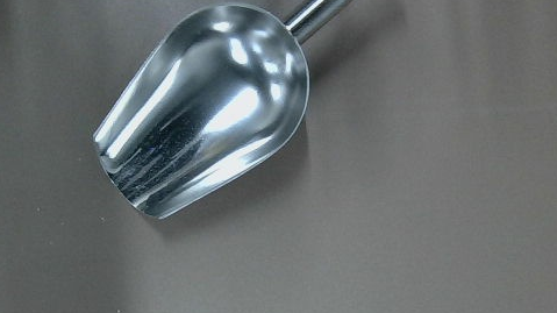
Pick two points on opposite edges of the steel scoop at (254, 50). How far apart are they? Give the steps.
Physical size: about 8.1 cm
Opposite edges: (211, 7), (307, 103)
Size in the image = sqrt((307 - 211)^2 + (103 - 7)^2) = 136 px
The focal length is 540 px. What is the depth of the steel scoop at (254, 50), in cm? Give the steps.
Distance = focal length * physical size / size in the image = 540 * 8.1 / 136 = 32.2 cm
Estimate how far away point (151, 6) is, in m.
0.36
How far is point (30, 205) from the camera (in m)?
0.36
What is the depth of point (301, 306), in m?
0.36
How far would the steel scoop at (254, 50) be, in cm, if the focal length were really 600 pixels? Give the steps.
Distance = focal length * physical size / size in the image = 600 * 8.1 / 136 = 35.7 cm
